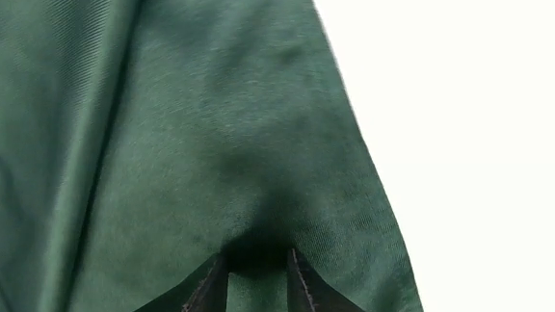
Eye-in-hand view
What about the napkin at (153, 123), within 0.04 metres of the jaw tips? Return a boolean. False
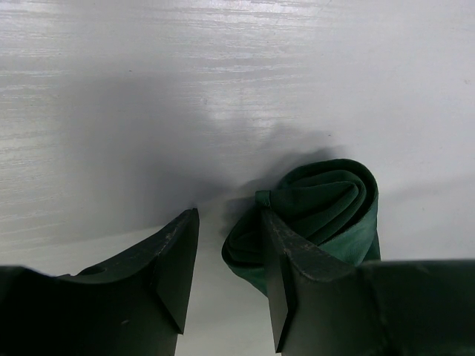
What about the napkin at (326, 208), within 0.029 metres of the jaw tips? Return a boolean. False
